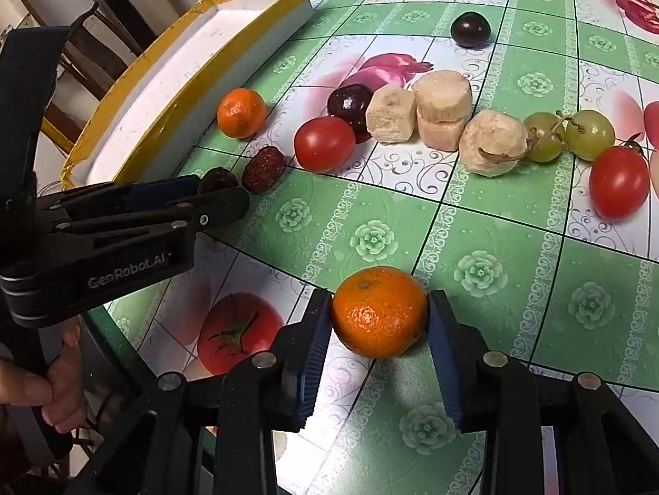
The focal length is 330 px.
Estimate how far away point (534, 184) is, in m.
0.14
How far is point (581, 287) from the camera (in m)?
0.12
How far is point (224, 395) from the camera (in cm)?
6.1
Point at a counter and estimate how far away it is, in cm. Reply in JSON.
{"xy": [605, 274], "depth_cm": 11.6}
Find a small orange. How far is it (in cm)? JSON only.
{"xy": [378, 311], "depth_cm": 10.3}
